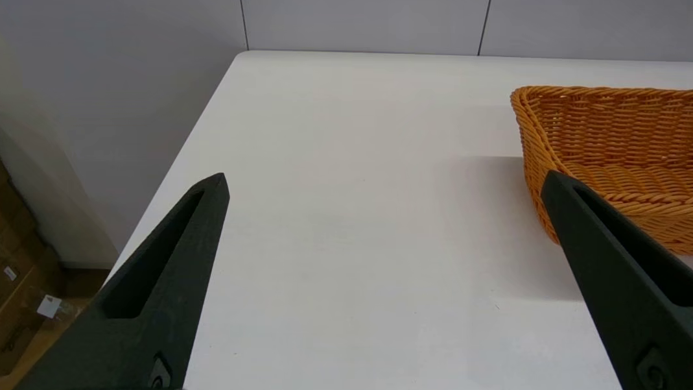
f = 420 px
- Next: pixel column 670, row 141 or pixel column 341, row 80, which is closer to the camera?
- Pixel column 670, row 141.
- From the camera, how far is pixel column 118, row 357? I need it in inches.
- 2.6 in.
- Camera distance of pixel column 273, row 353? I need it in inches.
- 12.0 in.
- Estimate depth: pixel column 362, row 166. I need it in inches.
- 18.8 in.
